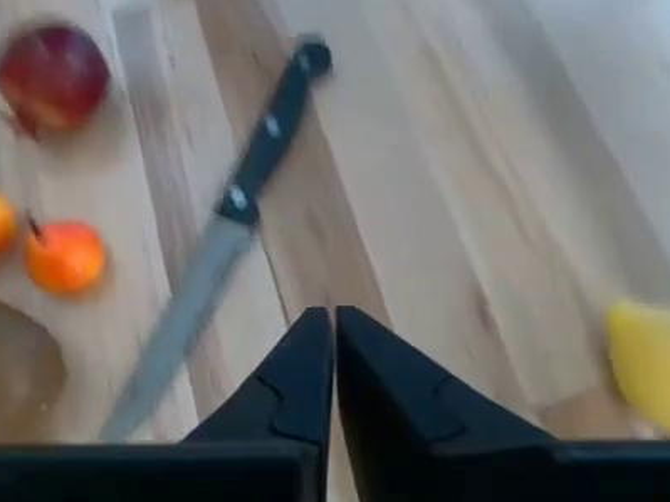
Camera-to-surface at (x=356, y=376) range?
Approx. 8.4 centimetres
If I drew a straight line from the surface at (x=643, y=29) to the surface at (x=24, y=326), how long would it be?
Approx. 34.3 centimetres
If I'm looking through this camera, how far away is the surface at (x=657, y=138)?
Approx. 28.6 centimetres
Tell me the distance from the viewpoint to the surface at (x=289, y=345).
Approx. 8.5 centimetres
